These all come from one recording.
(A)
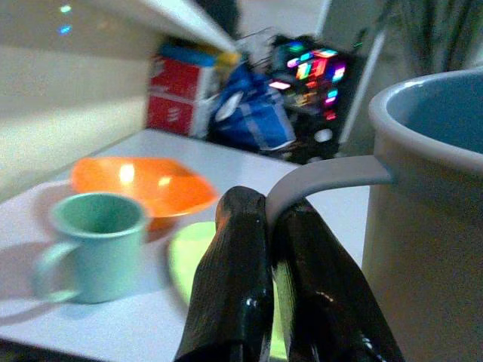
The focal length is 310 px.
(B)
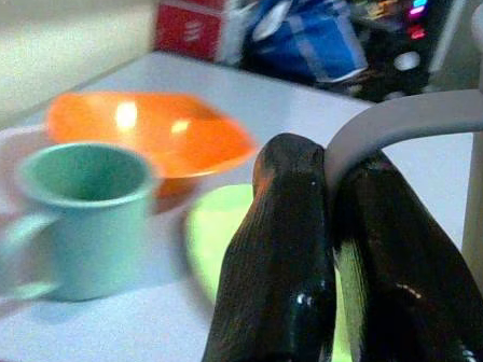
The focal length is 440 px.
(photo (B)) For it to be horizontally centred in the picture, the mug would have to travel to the right.
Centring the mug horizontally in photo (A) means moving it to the right.
